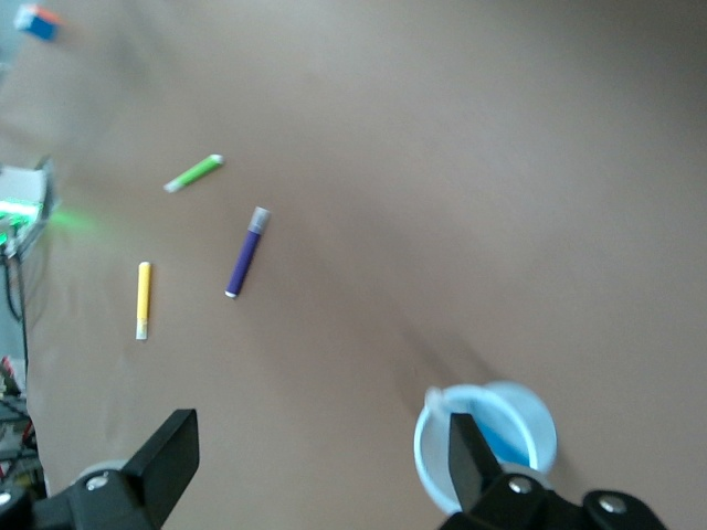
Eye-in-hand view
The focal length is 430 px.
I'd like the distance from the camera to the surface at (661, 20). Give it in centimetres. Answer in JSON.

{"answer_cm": 36.5}

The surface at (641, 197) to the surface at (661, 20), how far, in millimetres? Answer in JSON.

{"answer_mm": 157}

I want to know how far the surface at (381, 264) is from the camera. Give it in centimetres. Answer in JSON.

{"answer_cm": 47.7}

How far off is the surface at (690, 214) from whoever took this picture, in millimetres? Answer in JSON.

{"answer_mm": 329}

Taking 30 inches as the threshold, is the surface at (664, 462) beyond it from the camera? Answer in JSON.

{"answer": false}

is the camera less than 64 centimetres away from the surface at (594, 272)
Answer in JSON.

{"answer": true}

